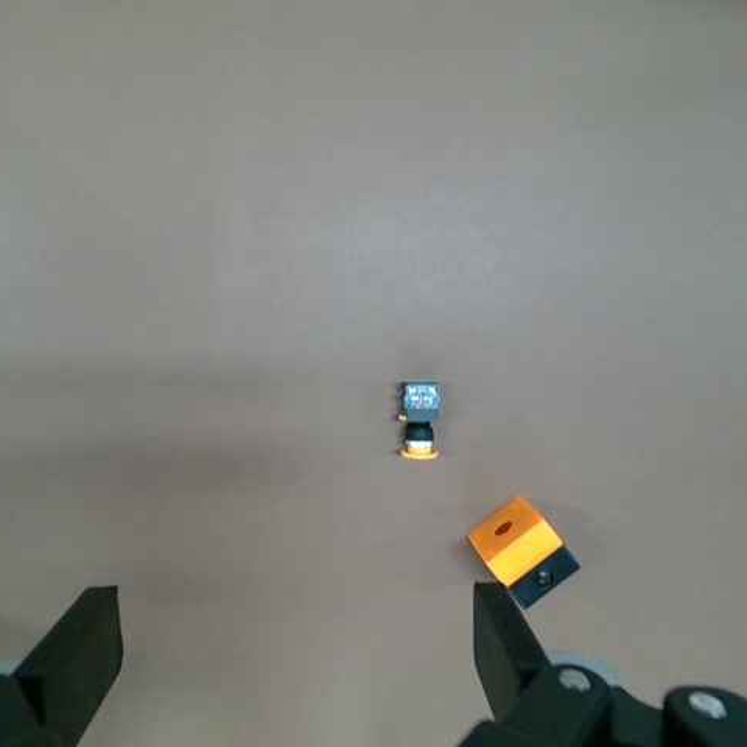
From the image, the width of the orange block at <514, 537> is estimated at 7 centimetres.
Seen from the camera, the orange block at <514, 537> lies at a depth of 59 centimetres.
